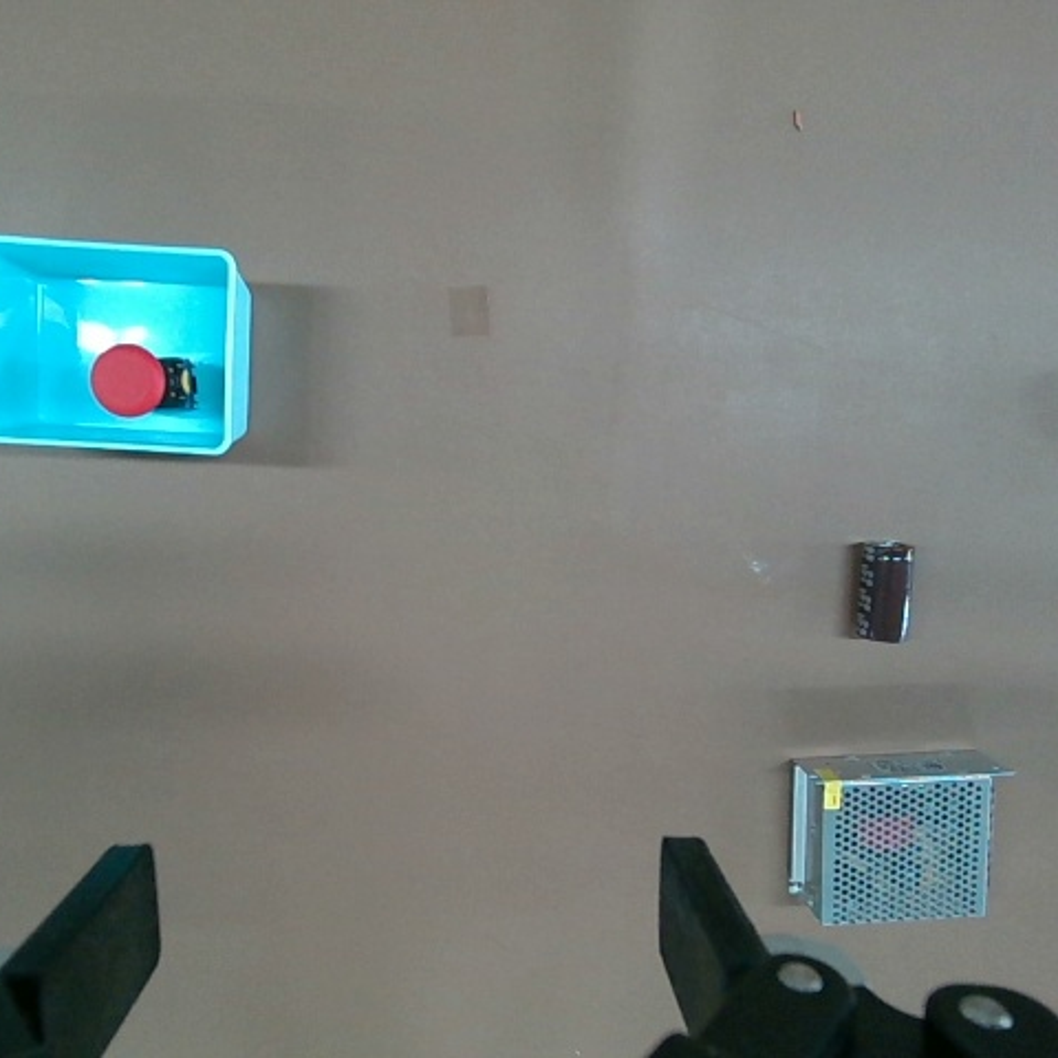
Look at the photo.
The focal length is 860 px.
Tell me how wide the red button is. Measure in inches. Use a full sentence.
The real width of the red button is roughly 1.5 inches.

